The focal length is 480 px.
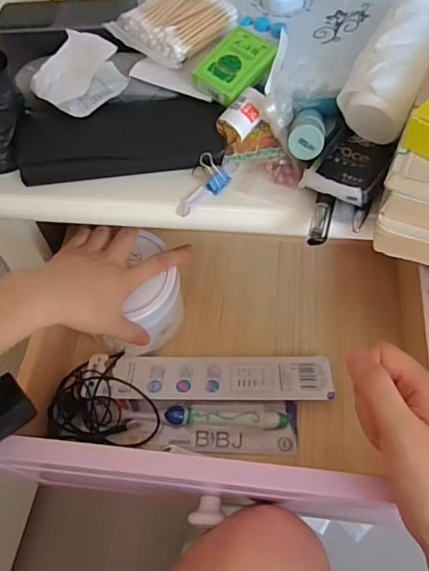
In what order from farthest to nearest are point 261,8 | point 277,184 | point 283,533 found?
point 261,8, point 277,184, point 283,533

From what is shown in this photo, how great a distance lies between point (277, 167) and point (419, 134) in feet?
0.349

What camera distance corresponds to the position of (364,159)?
1.154 ft

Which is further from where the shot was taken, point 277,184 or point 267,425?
point 267,425

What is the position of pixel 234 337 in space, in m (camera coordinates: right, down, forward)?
(0.022, 0.055, 0.519)

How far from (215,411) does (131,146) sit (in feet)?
0.930

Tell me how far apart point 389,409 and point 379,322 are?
0.825 ft

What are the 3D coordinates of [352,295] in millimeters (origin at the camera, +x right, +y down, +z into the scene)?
(150, 11, 525)

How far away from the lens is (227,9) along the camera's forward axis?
0.398m

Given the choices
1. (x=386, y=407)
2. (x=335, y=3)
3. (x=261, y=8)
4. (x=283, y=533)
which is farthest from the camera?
(x=335, y=3)

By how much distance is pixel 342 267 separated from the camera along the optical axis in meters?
0.544

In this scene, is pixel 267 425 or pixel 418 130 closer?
pixel 418 130

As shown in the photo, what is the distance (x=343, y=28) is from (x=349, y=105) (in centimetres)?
11.2

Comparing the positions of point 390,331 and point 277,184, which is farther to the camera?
point 390,331

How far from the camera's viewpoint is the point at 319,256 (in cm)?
55.5

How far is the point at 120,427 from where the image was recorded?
466 mm

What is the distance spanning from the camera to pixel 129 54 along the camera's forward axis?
0.405m

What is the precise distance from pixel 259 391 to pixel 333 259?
0.182 m

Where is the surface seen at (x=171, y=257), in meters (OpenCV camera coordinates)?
(-0.039, -0.026, 0.446)

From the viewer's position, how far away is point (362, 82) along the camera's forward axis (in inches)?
13.11

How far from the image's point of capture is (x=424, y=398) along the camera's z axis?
270mm

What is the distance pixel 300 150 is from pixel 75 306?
0.655ft

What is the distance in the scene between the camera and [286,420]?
46.1 centimetres
